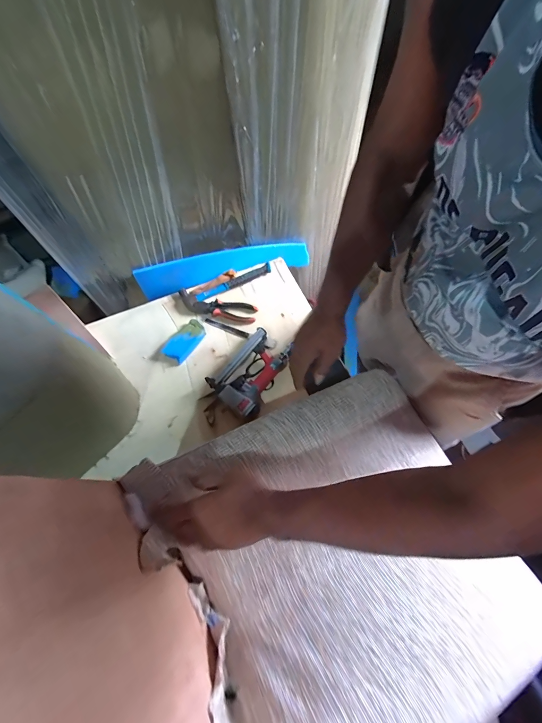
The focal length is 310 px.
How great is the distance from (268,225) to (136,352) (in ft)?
1.674

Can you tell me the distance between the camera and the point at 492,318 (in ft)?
1.065

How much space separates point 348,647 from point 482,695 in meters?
0.169

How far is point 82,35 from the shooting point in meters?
0.449

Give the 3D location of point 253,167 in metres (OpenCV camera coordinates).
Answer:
(-0.042, -0.453, 0.717)

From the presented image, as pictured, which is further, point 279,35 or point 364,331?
point 364,331

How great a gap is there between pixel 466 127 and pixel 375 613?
60.4cm

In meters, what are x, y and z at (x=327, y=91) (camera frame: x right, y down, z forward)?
(0.115, -0.548, 0.622)

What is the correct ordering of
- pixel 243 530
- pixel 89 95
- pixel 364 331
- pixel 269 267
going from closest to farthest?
pixel 243 530
pixel 89 95
pixel 364 331
pixel 269 267

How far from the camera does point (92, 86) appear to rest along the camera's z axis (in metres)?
0.515

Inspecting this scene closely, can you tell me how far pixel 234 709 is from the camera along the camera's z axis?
1.507ft

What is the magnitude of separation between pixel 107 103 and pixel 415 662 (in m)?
1.010

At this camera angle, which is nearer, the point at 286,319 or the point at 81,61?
the point at 81,61

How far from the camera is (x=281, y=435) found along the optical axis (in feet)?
1.692

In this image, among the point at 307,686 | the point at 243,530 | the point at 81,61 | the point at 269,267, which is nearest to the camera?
the point at 243,530

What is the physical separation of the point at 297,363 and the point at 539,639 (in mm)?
531

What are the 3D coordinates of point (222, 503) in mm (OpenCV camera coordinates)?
(-61, 178, 386)

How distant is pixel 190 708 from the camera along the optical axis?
1.245 ft

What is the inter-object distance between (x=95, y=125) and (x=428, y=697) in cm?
101.9

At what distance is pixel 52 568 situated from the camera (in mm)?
279

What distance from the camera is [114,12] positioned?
438 mm

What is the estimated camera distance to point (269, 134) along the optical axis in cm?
65.8

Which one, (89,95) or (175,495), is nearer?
(175,495)
